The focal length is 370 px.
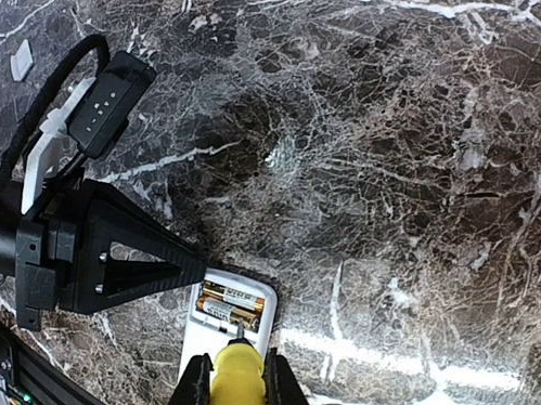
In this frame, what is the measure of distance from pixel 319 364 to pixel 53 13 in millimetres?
434

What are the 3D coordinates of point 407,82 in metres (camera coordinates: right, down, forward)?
(0.075, -0.064, 0.186)

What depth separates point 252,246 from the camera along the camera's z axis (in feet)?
0.73

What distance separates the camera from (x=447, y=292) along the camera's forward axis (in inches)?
6.93

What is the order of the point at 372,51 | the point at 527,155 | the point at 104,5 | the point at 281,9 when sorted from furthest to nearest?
the point at 104,5, the point at 281,9, the point at 372,51, the point at 527,155

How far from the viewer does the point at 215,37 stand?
0.24 m

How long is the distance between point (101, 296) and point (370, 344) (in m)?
0.15

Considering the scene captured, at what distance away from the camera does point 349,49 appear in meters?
0.20

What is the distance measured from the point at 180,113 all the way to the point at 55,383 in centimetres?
31.3

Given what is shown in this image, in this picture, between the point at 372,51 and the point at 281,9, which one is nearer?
the point at 372,51

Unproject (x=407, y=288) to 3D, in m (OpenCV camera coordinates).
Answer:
(0.073, 0.046, 0.185)

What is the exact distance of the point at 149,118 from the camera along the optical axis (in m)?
0.26

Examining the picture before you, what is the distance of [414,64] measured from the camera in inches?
7.22

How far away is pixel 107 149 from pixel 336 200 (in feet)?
0.41

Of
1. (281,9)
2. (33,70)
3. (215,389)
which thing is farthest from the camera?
(33,70)

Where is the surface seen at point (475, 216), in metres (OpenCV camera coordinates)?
(0.105, 0.008, 0.171)

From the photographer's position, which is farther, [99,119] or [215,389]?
[99,119]

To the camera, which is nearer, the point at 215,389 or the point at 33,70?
the point at 215,389

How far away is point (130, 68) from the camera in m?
0.16

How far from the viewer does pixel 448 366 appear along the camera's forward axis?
6.83 inches

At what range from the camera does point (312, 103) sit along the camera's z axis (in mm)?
208

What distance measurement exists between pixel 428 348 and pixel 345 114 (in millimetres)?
136

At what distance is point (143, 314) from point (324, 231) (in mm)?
153
